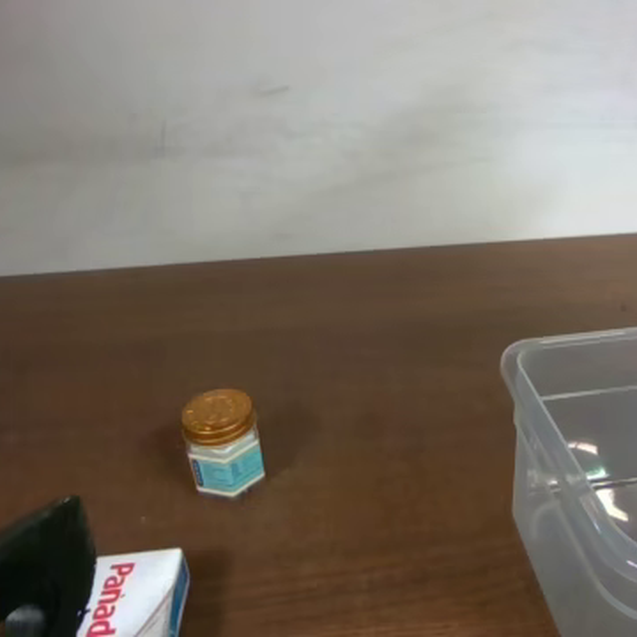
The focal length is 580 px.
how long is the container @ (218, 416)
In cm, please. 6.0 cm
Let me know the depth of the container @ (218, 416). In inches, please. 12.1 in
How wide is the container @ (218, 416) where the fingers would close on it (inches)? 1.4 in
